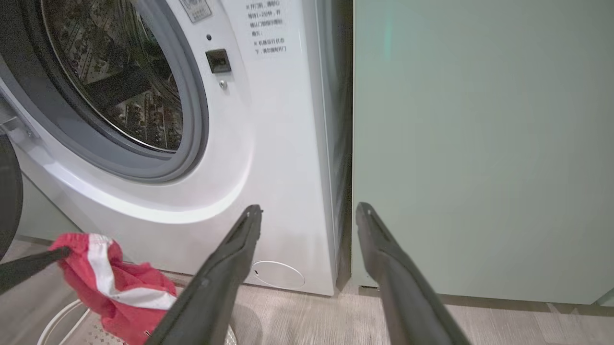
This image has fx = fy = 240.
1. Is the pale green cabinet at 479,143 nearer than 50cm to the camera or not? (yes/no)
yes
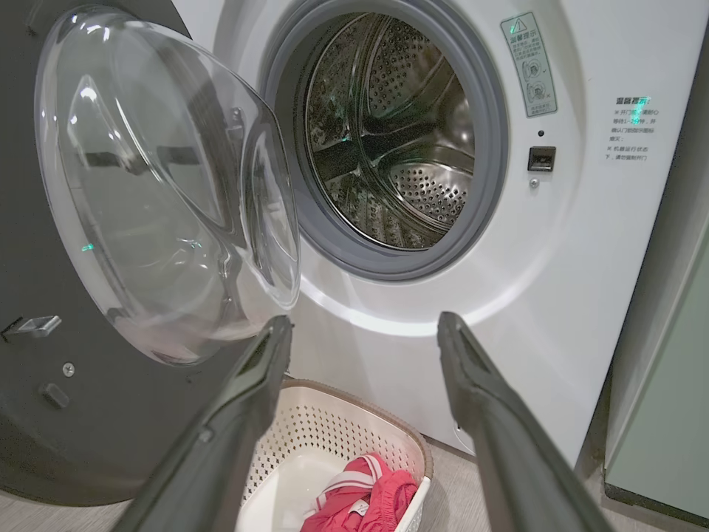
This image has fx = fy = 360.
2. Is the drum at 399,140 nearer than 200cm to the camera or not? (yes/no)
yes
